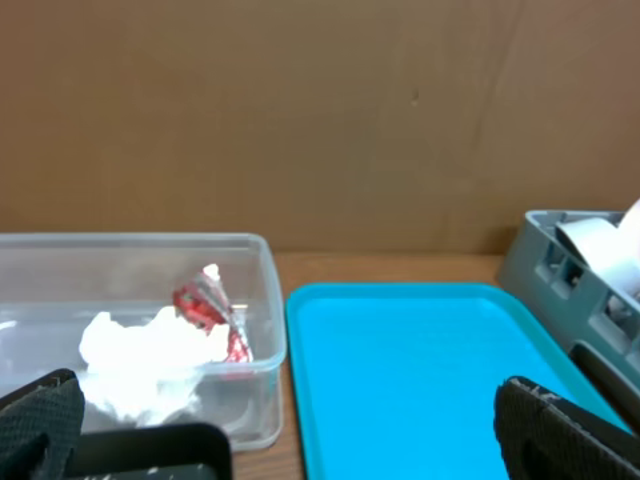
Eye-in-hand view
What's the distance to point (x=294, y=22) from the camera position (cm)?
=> 47.7 cm.
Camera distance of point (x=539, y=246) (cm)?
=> 56.5 cm.
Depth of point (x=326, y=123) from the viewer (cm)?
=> 54.4 cm.
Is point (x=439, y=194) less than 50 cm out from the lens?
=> No.
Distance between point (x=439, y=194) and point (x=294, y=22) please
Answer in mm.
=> 303 mm.
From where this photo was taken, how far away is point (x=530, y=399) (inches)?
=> 3.4 in.
